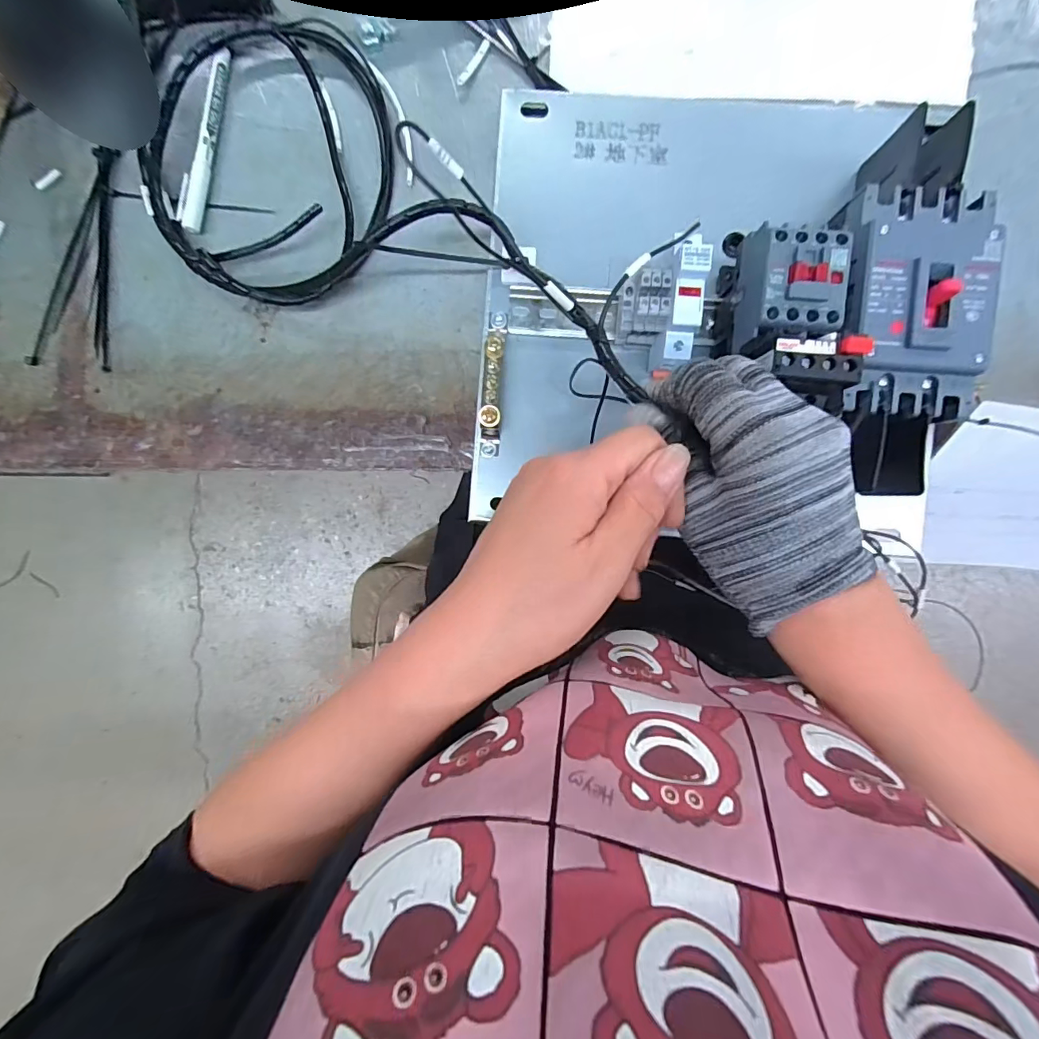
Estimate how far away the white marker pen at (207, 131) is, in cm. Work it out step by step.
Edges: (226, 49), (186, 230)
Actual size across the view ≈ 14.0 cm
Apparent size = sqrt((226 - 186)^2 + (230 - 49)^2) = 185 px
Focal length ≈ 470 px
Distance = focal length * actual size / apparent size = 470 * 14.0 / 185 = 35.6 cm
